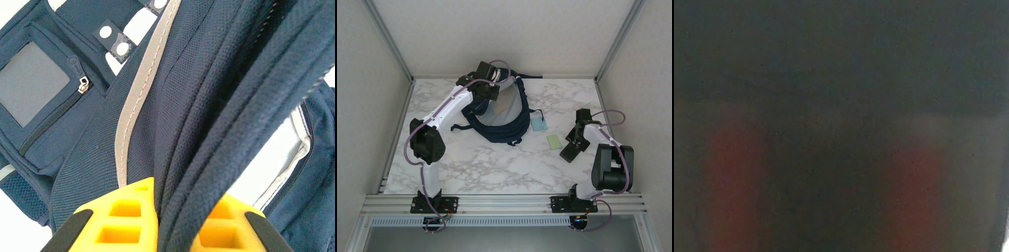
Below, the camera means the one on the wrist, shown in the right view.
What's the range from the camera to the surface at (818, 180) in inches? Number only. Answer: 3.5
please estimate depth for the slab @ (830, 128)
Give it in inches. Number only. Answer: 3.5
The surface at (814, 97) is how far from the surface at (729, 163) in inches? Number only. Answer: 0.8
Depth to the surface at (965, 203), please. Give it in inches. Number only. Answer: 3.8
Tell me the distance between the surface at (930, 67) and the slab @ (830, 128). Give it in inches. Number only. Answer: 0.8
